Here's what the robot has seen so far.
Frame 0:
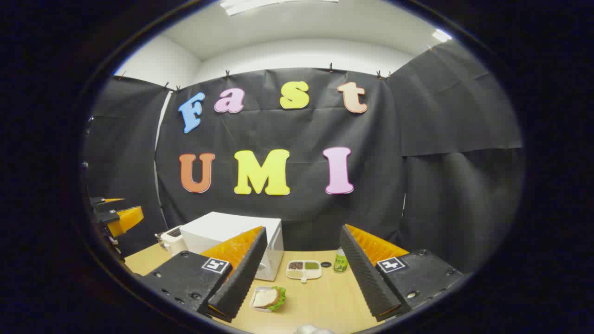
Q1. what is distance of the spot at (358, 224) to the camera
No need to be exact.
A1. approximately 83 centimetres

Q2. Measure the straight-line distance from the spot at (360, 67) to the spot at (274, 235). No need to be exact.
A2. approximately 143 centimetres

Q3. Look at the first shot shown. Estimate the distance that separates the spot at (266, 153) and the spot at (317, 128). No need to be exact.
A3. approximately 36 centimetres

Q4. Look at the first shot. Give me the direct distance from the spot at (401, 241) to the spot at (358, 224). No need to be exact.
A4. approximately 37 centimetres

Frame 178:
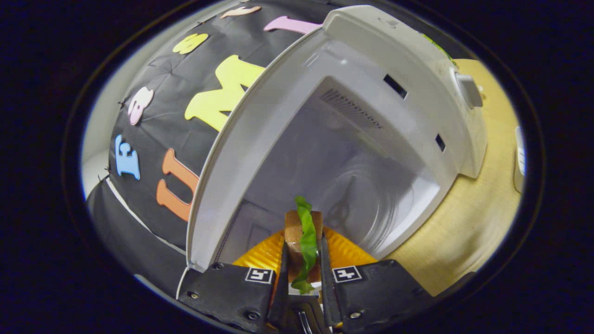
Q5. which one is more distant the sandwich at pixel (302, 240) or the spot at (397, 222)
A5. the spot at (397, 222)

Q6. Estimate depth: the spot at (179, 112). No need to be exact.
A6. approximately 41 centimetres

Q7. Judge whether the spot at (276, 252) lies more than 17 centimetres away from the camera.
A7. no

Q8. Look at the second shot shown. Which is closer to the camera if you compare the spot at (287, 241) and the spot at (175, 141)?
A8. the spot at (287, 241)

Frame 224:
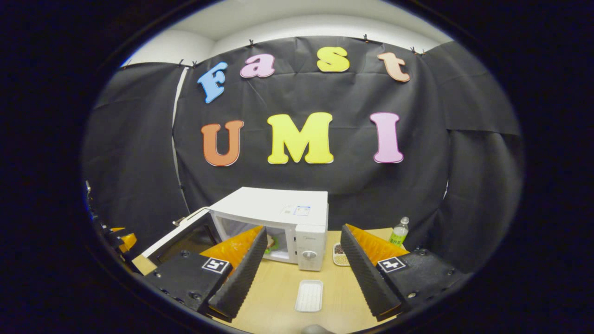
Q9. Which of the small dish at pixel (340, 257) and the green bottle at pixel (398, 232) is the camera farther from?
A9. the small dish

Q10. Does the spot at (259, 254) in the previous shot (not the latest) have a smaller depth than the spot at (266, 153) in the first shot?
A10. yes

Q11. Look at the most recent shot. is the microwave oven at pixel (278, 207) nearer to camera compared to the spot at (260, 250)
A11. no

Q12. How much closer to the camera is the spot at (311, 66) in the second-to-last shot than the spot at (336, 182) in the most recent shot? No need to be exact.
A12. 70 centimetres

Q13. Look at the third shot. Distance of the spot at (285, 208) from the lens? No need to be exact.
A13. approximately 48 centimetres

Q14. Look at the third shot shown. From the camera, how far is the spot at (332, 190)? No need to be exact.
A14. approximately 77 centimetres

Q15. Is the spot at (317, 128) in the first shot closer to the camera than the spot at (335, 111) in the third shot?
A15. no

